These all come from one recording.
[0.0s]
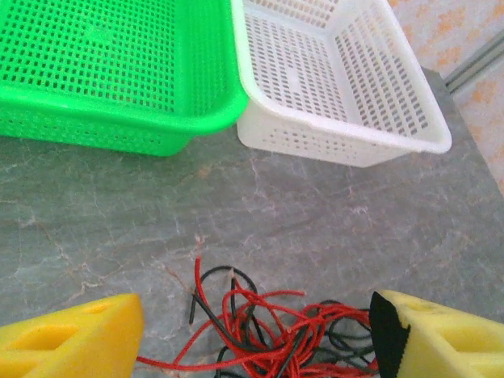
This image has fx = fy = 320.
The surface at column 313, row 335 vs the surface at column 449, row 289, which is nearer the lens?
It's the surface at column 313, row 335.

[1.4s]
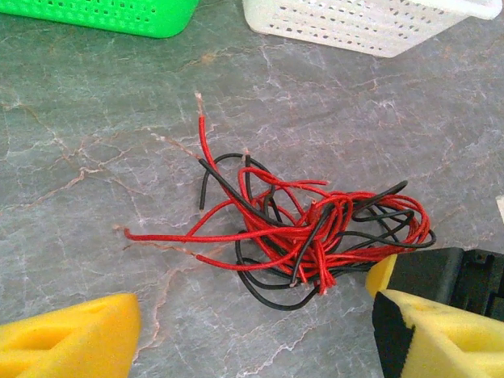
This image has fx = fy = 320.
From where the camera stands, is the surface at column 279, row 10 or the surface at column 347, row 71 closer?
The surface at column 279, row 10 is nearer.

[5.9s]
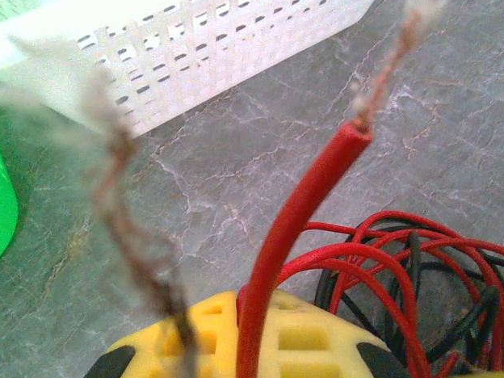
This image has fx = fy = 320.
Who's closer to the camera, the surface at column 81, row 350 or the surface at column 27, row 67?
That's the surface at column 27, row 67.

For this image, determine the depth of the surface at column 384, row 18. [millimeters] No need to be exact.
The camera is 230 millimeters from the surface at column 384, row 18.

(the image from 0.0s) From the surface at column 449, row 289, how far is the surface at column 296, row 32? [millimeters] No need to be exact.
Close to 447 millimeters.

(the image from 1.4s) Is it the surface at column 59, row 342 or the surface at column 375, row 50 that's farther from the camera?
The more distant is the surface at column 375, row 50.

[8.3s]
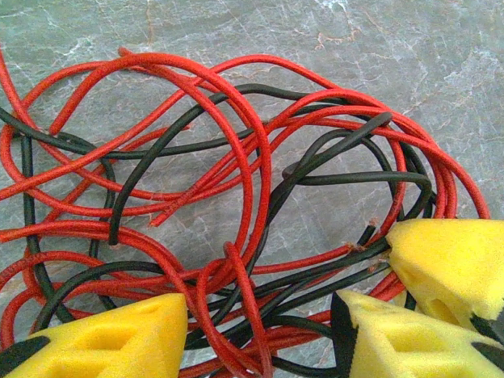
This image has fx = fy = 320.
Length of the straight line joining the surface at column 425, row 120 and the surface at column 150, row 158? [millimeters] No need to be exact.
Roughly 219 millimeters.

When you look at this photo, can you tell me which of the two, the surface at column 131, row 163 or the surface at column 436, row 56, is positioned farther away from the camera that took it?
The surface at column 436, row 56 is further away.

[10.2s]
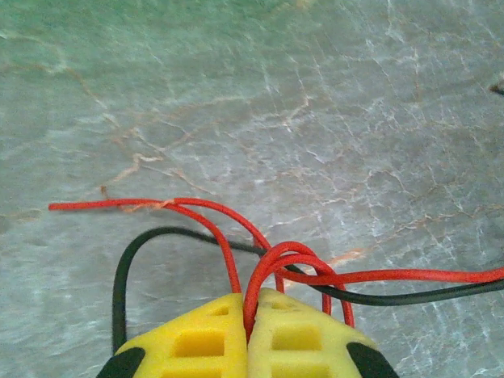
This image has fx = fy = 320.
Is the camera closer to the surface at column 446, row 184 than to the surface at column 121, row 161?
no

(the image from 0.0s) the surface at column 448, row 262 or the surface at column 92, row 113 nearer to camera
The surface at column 92, row 113 is closest.

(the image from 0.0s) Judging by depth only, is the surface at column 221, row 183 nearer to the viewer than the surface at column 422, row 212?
yes

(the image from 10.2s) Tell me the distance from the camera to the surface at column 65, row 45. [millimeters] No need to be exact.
Roughly 175 millimeters.

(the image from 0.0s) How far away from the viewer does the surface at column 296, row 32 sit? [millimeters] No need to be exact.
Depth: 530 millimeters.

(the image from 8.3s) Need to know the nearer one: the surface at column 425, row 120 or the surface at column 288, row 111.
The surface at column 288, row 111, I think.

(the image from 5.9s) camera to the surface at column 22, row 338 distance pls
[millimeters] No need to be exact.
Around 149 millimeters.

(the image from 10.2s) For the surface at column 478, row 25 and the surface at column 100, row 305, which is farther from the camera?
I think the surface at column 478, row 25.

